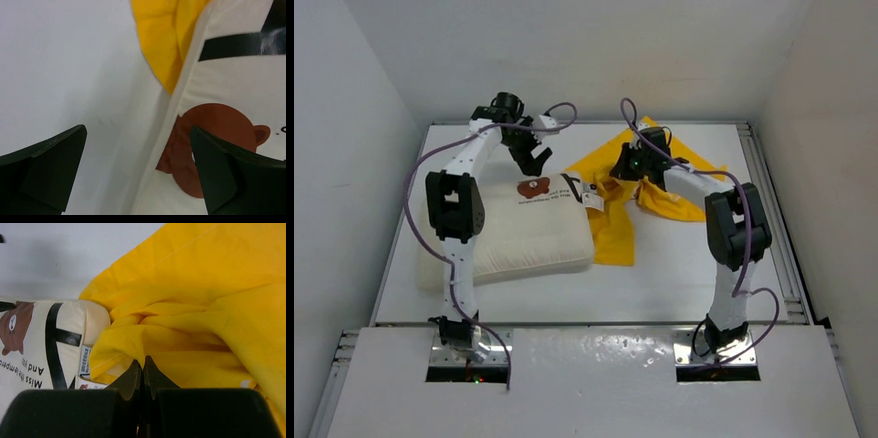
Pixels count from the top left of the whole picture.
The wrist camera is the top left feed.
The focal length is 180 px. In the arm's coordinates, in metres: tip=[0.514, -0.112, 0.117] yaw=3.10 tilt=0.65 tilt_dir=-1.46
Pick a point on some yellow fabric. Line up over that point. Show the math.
Yellow fabric: pixel (165, 35)
Where the gripper would land: (147, 106)
Error right in the image ≈ 0.021 m
Error up in the image ≈ 0.088 m
Image right, in the arm's axes = (cos(yaw), sin(yaw)) = (cos(3.10), sin(3.10)) = (-0.999, 0.042)
Image up, in the arm's axes = (-sin(yaw), cos(yaw)) = (-0.042, -0.999)
Move = error right · image right + error up · image up = 0.021 · (-0.999, 0.042) + 0.088 · (-0.042, -0.999) = (-0.025, -0.087) m
New position = tip + move = (0.514, -0.112) + (-0.025, -0.087) = (0.489, -0.199) m
Length of the move = √((-0.025)² + (-0.087)²) = 0.091 m
Lined up already (within 0.02 m)? 0.091 ≥ 0.02, so no
